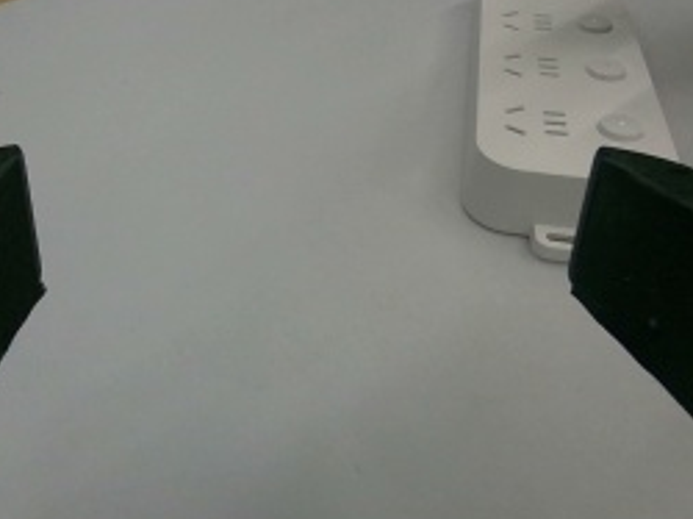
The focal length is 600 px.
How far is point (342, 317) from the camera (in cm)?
21.1
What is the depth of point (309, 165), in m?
0.276
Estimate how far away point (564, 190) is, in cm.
21.3
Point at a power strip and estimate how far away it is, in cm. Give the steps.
Pixel: (564, 101)
Edges: (470, 100), (660, 113)
Size in pixels = sqrt((660 - 470)^2 + (113 - 100)^2) = 190 px
Actual size: about 7.1 cm
Depth = focal length * actual size / size in pixels = 600 * 7.1 / 190 = 22.4 cm
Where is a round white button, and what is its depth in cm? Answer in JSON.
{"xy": [619, 129], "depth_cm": 22.4}
